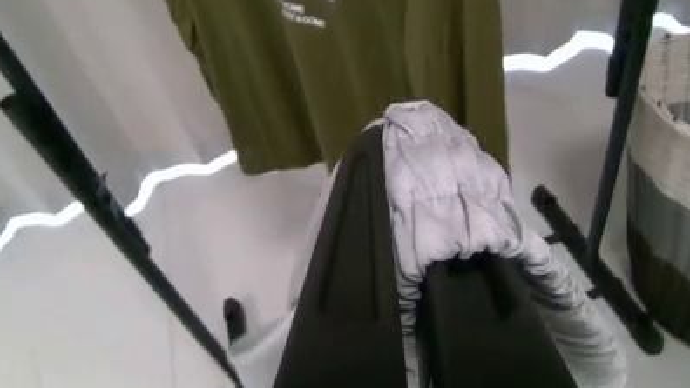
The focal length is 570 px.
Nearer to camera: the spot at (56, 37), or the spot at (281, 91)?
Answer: spot at (281, 91)
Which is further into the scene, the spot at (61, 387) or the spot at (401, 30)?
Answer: spot at (61, 387)
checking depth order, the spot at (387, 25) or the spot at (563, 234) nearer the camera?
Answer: spot at (387, 25)
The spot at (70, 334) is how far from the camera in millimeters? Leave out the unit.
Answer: 1265
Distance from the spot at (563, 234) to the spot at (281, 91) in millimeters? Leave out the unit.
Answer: 732
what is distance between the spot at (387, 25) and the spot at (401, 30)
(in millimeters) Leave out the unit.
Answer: 16
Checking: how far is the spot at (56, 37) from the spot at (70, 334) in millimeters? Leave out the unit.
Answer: 651
